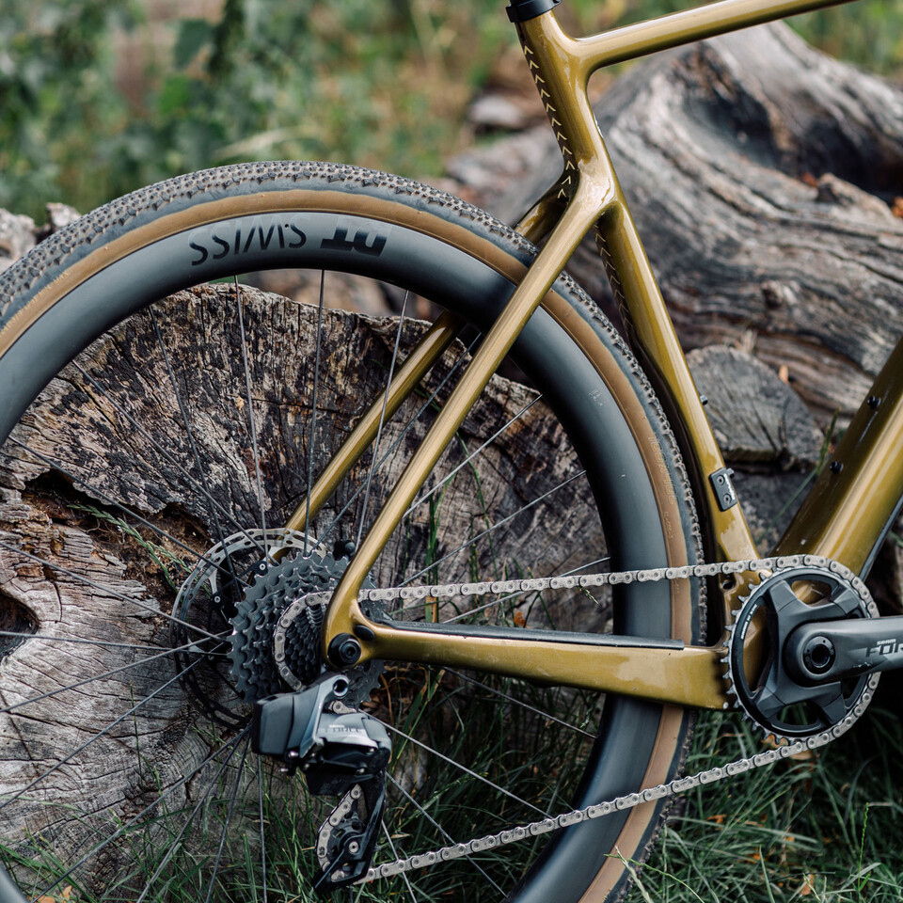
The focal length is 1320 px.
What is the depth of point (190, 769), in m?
1.454
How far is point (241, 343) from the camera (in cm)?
143.8
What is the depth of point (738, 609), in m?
1.357
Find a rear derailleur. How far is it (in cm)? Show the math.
Location: (330, 768)
Edges: (304, 689), (364, 874)
Apparent size = √((364 − 304)² + (874 − 689)²) = 194 px
True size ≈ 18.0 cm
Depth = focal length × true size ÷ apparent size = 1320 × 18.0 ÷ 194 = 122.5 cm
